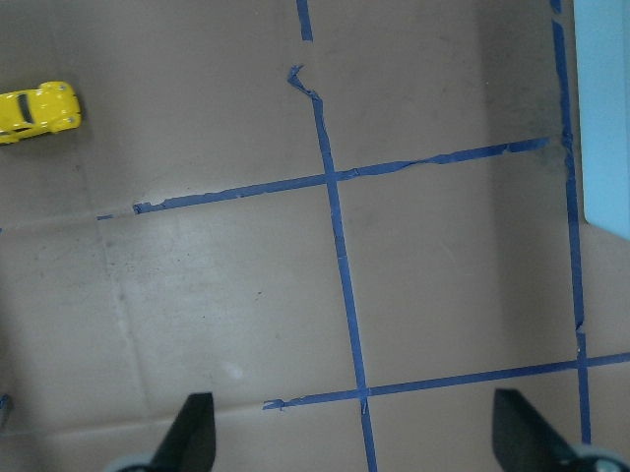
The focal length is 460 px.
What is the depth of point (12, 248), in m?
0.492
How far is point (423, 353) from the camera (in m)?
0.497
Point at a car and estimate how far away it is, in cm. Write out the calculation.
Position in the image: (36, 109)
Edges: (32, 88), (42, 134)
Size in the image = √((42 − 32)² + (134 − 88)²) = 47 px
Real size ≈ 4.4 cm
Distance = focal length × real size / size in the image = 460 × 4.4 / 47 = 43.1 cm
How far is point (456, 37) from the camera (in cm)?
43.9
